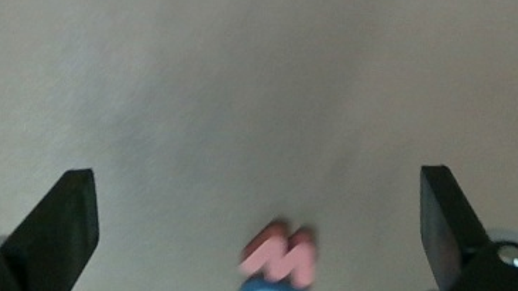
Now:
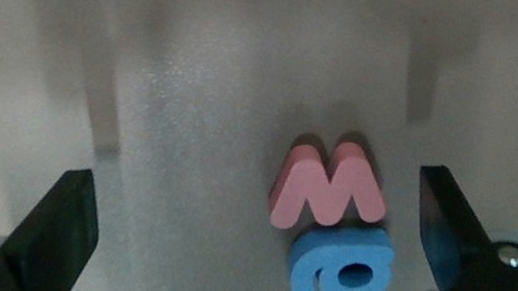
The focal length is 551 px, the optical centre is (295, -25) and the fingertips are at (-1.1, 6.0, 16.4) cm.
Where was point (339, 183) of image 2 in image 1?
[290, 257]
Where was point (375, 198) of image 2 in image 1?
[309, 272]
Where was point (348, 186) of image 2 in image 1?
[295, 260]
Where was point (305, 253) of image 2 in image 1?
out of view
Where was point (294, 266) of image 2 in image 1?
out of view
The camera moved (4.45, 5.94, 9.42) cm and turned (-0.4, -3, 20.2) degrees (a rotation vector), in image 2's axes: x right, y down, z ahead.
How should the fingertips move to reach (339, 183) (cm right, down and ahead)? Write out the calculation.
In image 1: (290, 257)
Lens distortion: small
With the camera's turn undone = (290, 257) rotated by (0.4, 3, -20.2) degrees = (416, 233)
Shift in x = 416 - 339 = 77 px
Pixels from centre = 416 - 295 = 121 px
Depth = (focal length · move right - pixels from centre · move ahead) / shift = (551 · 4.45 - 121 · 9.42) / 77 = (2451.95 - 1139.82) / 77 = 1312.13 / 77 = 17.0 cm
Right of the camera = (x - centre x) · depth / focal length = (339 - 295) · 17.0 / 551 = 1.4 cm
Down from the camera = (y - centre y) · depth / focal length = (183 - (-25)) · 17.0 / 551 = 6.4 cm
From the fingertips = (right, down, depth) - fingertips = (1.4, 6.4, 17.0) - (-1.1, 6.0, 16.4) = (2.5, 0.4, 0.6) cm
If I closed now, would that point be between the fingertips? maybe
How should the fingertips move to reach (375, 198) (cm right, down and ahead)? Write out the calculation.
In image 1: (309, 272)
Lens distortion: small
With the camera's turn undone = (309, 272) rotated by (0.4, 3, -20.2) degrees = (439, 241)
Shift in x = 439 - 375 = 64 px
Pixels from centre = 439 - 295 = 144 px
Depth = (focal length · move right - pixels from centre · move ahead) / shift = (551 · 4.45 - 144 · 9.42) / 64 = (2451.95 - 1356.48) / 64 = 1095.47 / 64 = 17.1 cm
Right of the camera = (x - centre x) · depth / focal length = (375 - 295) · 17.1 / 551 = 2.5 cm
Down from the camera = (y - centre y) · depth / focal length = (198 - (-25)) · 17.1 / 551 = 6.9 cm
From the fingertips = (right, down, depth) - fingertips = (2.5, 6.9, 17.1) - (-1.1, 6.0, 16.4) = (3.6, 0.9, 0.7) cm
If I closed now, would that point be between the fingertips? maybe
